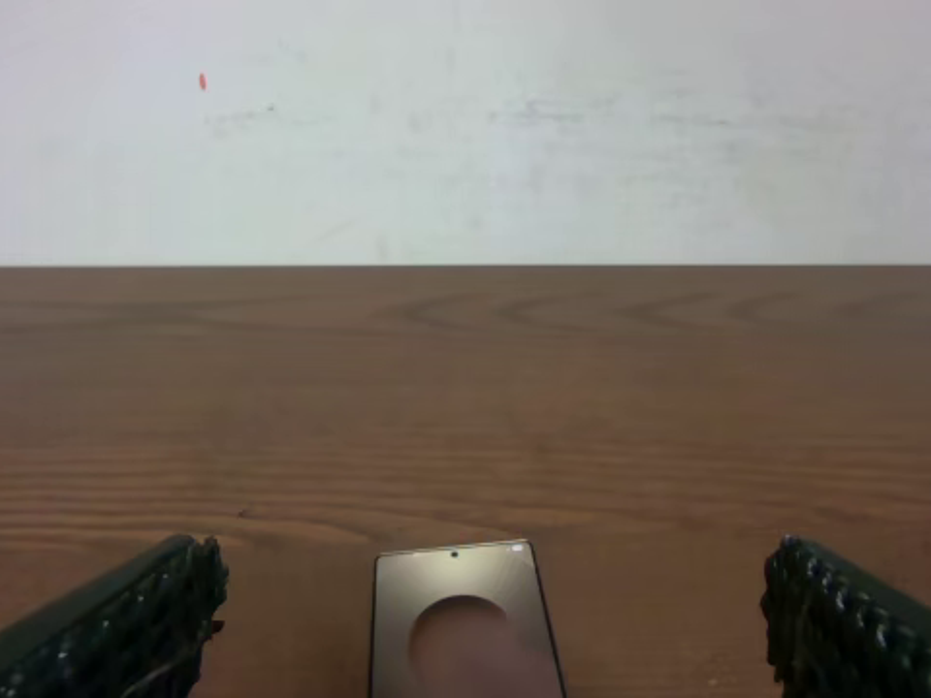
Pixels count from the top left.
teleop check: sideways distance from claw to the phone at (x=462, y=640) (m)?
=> left 0.013
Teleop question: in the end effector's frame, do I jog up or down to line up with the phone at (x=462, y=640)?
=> down
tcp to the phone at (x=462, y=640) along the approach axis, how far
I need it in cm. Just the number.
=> 11.3
